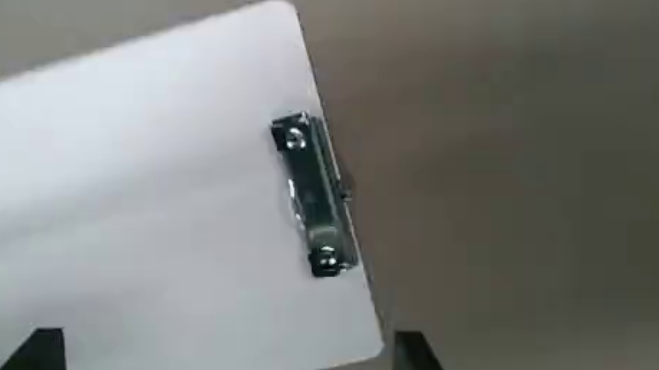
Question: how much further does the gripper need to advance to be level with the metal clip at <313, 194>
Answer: 15.5 cm

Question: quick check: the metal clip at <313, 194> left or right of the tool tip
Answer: Right

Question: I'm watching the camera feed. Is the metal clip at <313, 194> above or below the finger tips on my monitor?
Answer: Above

